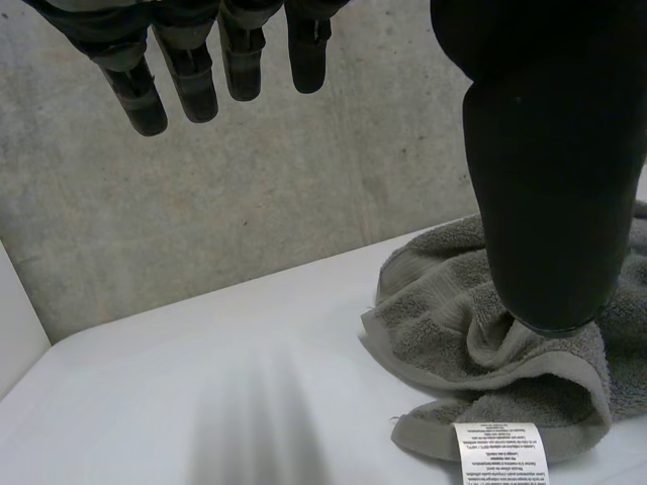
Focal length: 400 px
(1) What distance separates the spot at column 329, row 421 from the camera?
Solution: ~34.8 cm
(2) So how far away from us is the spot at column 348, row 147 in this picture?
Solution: ~69.6 cm
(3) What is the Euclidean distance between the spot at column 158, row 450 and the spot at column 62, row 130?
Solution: ~49.3 cm
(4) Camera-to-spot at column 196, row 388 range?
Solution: ~43.4 cm
